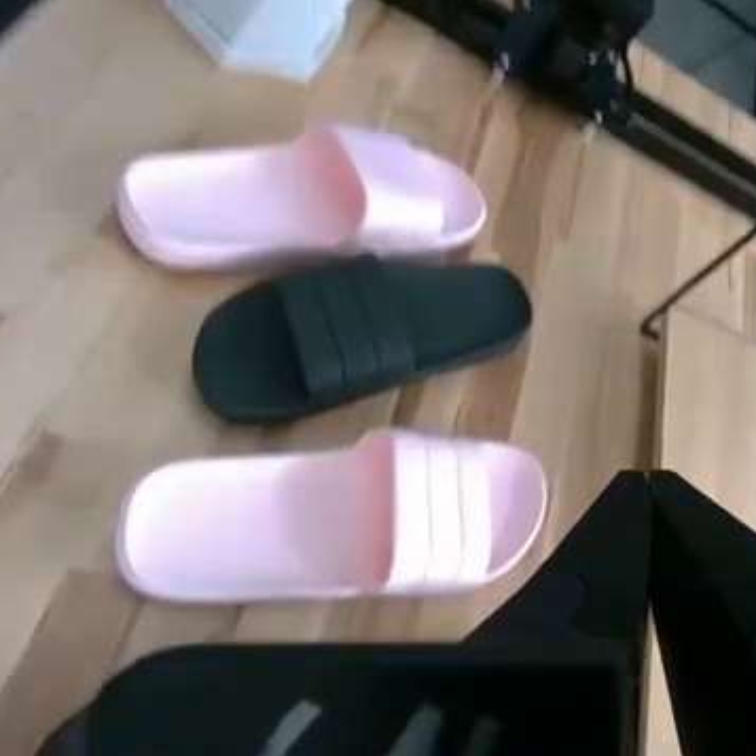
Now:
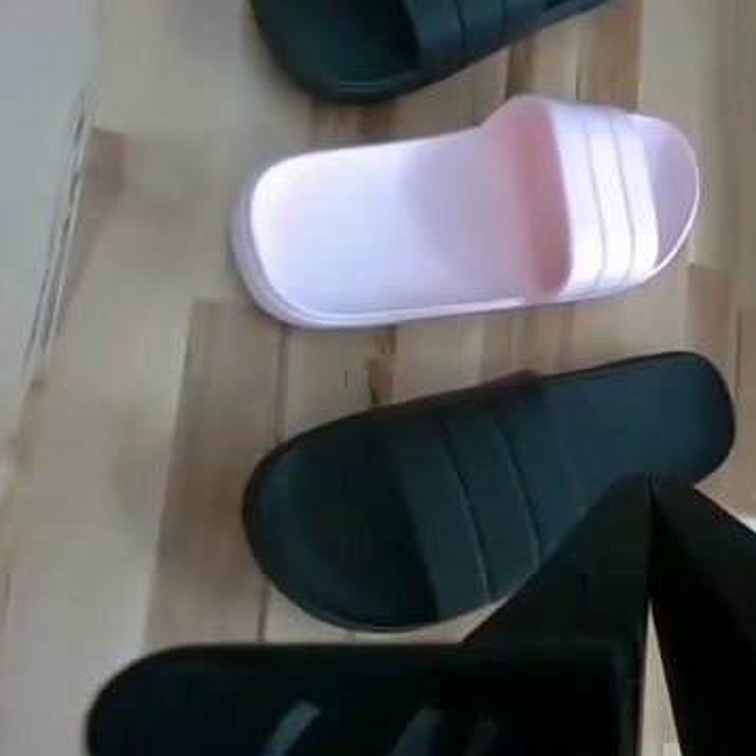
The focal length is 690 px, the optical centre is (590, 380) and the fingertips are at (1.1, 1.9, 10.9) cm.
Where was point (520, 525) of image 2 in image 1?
out of view
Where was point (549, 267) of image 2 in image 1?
[381, 565]
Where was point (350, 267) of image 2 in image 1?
[208, 552]
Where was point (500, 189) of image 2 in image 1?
[357, 498]
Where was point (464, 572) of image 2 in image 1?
out of view
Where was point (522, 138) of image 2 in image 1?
[373, 461]
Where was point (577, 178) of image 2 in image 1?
[410, 496]
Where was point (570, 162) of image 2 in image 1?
[405, 483]
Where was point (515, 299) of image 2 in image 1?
[350, 588]
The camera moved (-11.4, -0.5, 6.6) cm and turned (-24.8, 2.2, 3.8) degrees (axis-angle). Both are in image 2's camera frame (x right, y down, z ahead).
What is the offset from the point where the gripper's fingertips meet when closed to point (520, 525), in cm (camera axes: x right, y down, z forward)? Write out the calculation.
In image 1: out of view, so can't triangulate
Estimated depth ≈ 29.9 cm
Right of the camera = (x - centre x) * depth / focal length = (520 - 590) * 29.9 / 690 = -3.0 cm
Down from the camera = (y - centre y) * depth / focal length = (525 - 380) * 29.9 / 690 = 6.3 cm
From the fingertips = (right, down, depth) - fingertips = (-3.0, 6.3, 29.9) - (1.1, 1.9, 10.9) = (-4.1, 4.4, 19.0) cm
Is that point where the fingertips would close? no
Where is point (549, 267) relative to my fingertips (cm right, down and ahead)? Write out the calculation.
In image 1: (381, 565)
Lens distortion: small
Without the rotation = (381, 565) rotated by (24.8, -2.2, -3.8) degrees = (360, 276)
Disparity in x = 360 - 549 = -189 px
Pixels from centre = 360 - 590 = -230 px
Depth = (focal length * move right - pixels from centre * move ahead) / disparity = (690 * (-11.4) - (-230) * 6.6) / (-189) = (-7866 - (-1518)) / (-189) = -6348 / (-189) = 33.6 cm
Right of the camera = (x - centre x) * depth / focal length = (549 - 590) * 33.6 / 690 = -2.0 cm
Down from the camera = (y - centre y) * depth / focal length = (267 - 380) * 33.6 / 690 = -5.5 cm
From the fingertips = (right, down, depth) - fingertips = (-2.0, -5.5, 33.6) - (1.1, 1.9, 10.9) = (-3.1, -7.4, 22.7) cm
Is that point where the fingertips would close? no
